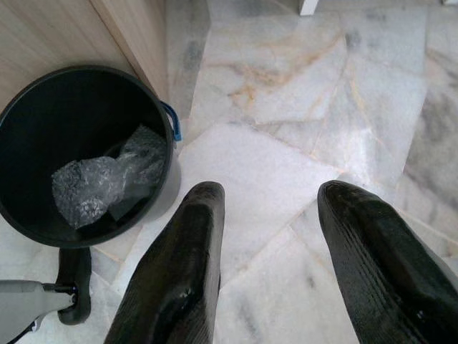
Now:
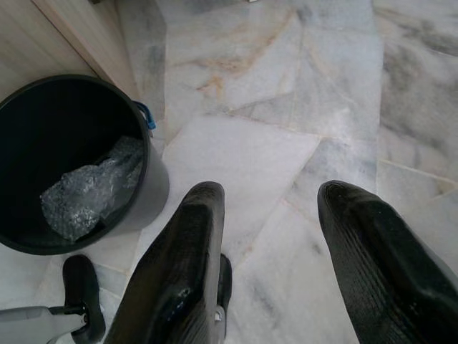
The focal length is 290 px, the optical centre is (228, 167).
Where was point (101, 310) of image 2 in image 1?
[90, 293]
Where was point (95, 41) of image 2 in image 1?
[138, 35]
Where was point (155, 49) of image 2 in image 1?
[194, 45]
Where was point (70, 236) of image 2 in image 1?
[75, 223]
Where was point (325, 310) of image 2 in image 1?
[306, 343]
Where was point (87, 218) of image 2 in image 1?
[95, 208]
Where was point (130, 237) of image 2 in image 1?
[131, 229]
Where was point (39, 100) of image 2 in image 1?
[70, 84]
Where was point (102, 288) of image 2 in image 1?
[95, 272]
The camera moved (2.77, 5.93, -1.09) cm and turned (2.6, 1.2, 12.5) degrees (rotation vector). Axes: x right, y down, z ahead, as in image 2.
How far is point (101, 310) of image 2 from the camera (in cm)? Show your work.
In image 1: (90, 293)
Lens distortion: small
Corrected for the turn = (90, 293) rotated by (-2.6, -1.2, -12.5) degrees = (112, 339)
Disparity in y = 339 - 310 = 29 px
Pixels from centre = 339 - 167 = 172 px
Depth = (focal length * move down - pixels from centre * move ahead) / disparity = (290 * 5.93 - 172 * (-1.09)) / 29 = (1719.7 - (-187.48)) / 29 = 1907.18 / 29 = 65.8 cm
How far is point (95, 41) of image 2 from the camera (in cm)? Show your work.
In image 1: (138, 35)
Lens distortion: small
Corrected for the turn = (138, 35) rotated by (-2.6, -1.2, -12.5) degrees = (108, 72)
Disparity in y = 72 - 41 = 31 px
Pixels from centre = 72 - 167 = -95 px
Depth = (focal length * move down - pixels from centre * move ahead) / disparity = (290 * 5.93 - (-95) * (-1.09)) / 31 = (1719.7 - 103.55) / 31 = 1616.15 / 31 = 52.1 cm
